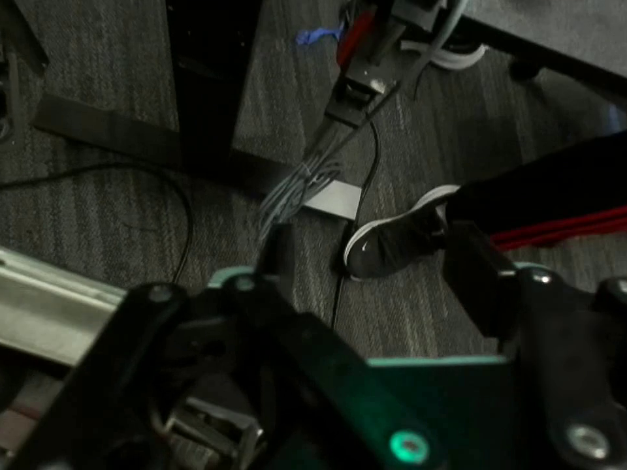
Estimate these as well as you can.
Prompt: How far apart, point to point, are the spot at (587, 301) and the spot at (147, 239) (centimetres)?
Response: I'd say 98.0 cm.

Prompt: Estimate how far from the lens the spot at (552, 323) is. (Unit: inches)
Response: Roughly 3.9 in from the viewpoint.

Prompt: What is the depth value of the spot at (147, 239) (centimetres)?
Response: I'd estimate 100.6 cm.

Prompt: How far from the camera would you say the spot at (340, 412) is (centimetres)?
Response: Its depth is about 7.3 cm.

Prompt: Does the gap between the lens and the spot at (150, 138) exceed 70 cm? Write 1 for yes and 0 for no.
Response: 1

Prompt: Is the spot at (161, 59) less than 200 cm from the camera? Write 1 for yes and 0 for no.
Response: 1

